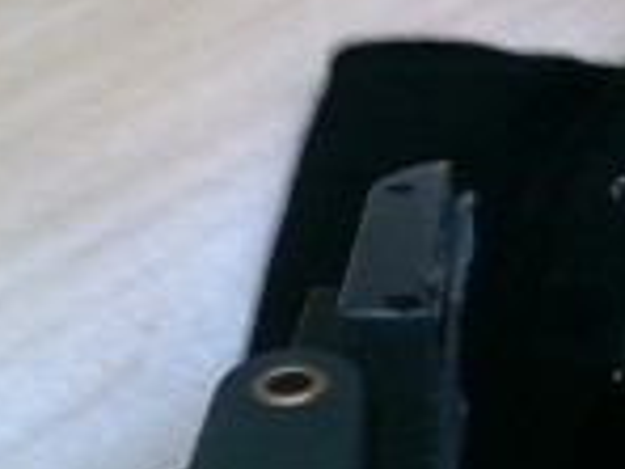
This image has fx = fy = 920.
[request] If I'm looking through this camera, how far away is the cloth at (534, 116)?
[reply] 162mm.
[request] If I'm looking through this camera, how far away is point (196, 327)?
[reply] 148mm.
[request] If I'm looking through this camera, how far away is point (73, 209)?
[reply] 157mm.
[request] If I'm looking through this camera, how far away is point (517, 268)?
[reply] 133mm.
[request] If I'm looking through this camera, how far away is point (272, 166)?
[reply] 163mm.
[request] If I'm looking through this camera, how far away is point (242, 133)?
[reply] 166mm.
